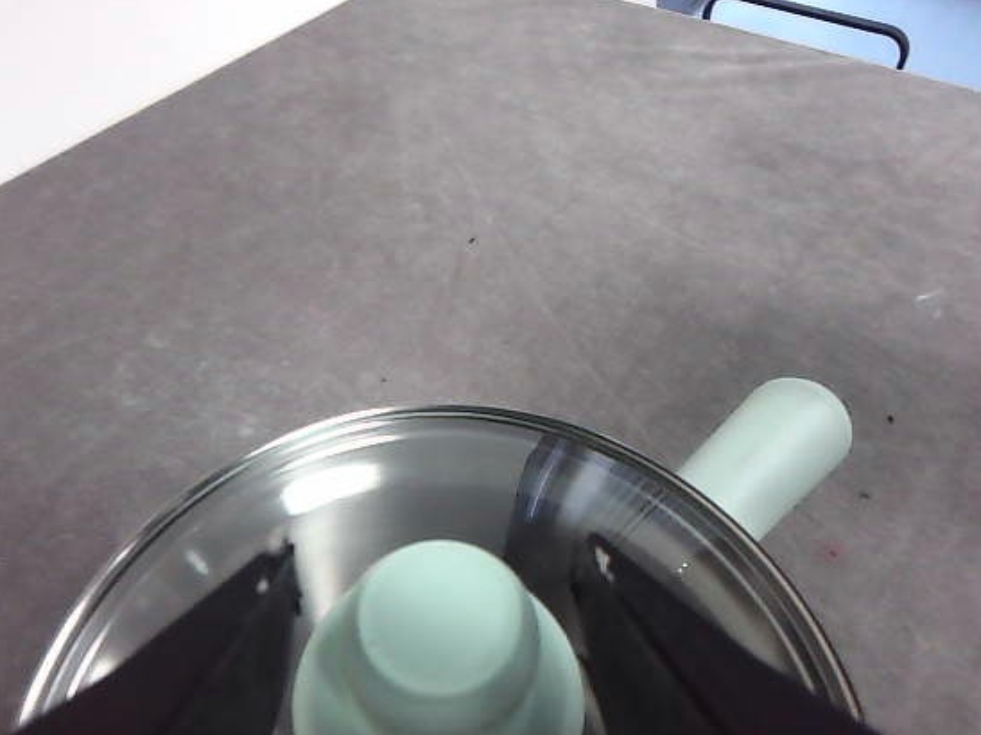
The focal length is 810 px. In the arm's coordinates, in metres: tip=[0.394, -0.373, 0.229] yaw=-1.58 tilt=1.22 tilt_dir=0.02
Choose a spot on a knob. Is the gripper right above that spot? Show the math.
Knob: at (440, 676)
Going straight down, the gripper lands at: (446, 591)
Offset right in the picture ≈ -0.002 m
Offset up in the picture ≈ -0.013 m
Picture right, in the arm's axes = (cos(yaw), sin(yaw)) = (cos(-1.58), sin(-1.58)) = (-0.009, -1.000)
Picture up, in the arm's axes = (-sin(yaw), cos(yaw)) = (1.000, -0.009)
Move = offset right × picture right + offset up × picture up = -0.002 × (-0.009, -1.000) + (-0.013) × (1.000, -0.009) = (-0.013, 0.002) m
New position = tip + move = (0.394, -0.373) + (-0.013, 0.002) = (0.381, -0.371) m
Distance to move = √((-0.013)² + 0.002²) = 0.013 m
Lined up (within 0.02 m)? 0.013 < 0.02, so yes
